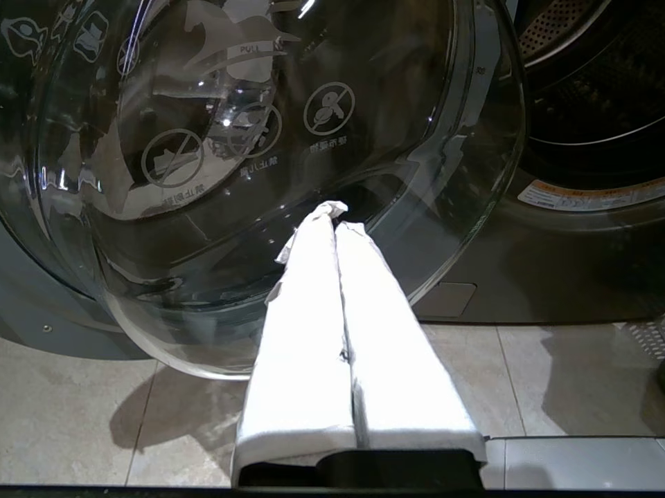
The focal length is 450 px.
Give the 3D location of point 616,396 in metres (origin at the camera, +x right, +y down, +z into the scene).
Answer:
(0.518, 0.272, 0.869)

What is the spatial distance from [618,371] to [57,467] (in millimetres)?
1025

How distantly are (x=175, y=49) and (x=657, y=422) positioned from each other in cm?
97.6

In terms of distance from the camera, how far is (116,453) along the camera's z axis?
719 mm

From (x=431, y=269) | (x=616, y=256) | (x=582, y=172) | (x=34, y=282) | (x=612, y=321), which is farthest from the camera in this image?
(x=612, y=321)

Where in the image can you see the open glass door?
(237,137)

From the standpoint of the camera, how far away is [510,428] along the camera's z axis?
81.1cm

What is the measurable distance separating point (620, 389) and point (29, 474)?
3.444 ft

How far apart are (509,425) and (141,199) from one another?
0.751 m

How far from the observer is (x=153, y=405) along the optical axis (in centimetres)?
77.4

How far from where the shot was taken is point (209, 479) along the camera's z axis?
0.708 m

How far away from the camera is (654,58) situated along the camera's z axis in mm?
868

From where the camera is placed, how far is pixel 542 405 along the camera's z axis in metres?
0.847

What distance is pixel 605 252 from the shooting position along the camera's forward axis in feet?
2.577

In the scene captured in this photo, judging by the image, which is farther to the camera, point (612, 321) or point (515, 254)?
point (612, 321)

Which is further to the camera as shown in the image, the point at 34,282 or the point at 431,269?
the point at 431,269

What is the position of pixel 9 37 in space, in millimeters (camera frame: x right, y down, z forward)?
(-168, -110, 220)

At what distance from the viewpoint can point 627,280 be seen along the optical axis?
33.46 inches
